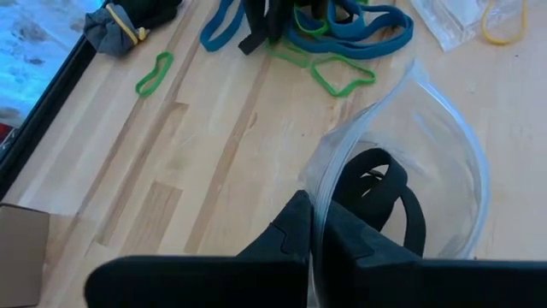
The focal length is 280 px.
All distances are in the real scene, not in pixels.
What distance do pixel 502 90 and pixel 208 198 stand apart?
0.289 meters

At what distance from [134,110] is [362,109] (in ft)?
0.951

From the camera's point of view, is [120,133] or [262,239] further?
[120,133]

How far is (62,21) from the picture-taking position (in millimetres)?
1117

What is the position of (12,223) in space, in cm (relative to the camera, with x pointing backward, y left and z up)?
(-29.5, 28.4, -7.3)

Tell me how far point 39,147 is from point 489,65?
559 mm

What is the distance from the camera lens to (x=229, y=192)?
27.8 centimetres

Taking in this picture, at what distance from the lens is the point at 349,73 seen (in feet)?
0.955

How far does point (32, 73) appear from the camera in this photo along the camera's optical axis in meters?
1.095

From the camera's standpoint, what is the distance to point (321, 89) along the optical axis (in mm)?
293

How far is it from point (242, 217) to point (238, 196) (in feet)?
0.072

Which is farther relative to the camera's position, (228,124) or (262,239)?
(228,124)

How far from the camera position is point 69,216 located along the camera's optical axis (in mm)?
327

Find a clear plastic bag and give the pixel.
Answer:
[410,145]

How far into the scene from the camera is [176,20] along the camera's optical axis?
1.367 feet

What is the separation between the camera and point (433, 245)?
0.206 meters

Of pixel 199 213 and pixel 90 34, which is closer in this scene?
pixel 199 213

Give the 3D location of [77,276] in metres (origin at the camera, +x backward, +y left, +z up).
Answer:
(-0.292, 0.212, -0.128)
